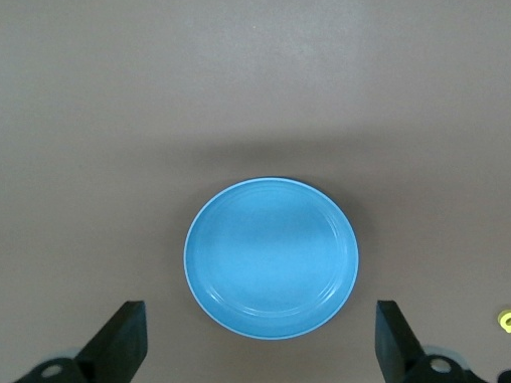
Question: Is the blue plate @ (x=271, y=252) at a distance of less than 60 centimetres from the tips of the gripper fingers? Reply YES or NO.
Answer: YES

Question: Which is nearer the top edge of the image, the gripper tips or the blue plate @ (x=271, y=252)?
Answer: the blue plate @ (x=271, y=252)

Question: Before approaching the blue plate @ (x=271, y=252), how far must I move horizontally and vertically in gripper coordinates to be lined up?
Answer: left 0.9 centimetres, down 7.0 centimetres

